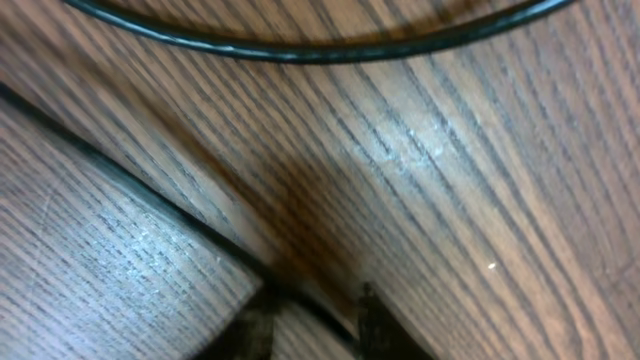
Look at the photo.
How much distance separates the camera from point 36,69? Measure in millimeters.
78
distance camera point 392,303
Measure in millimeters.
102
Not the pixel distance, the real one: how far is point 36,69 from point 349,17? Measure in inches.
3
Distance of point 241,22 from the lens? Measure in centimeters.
8
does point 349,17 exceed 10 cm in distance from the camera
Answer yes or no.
no
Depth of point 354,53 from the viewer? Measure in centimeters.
8
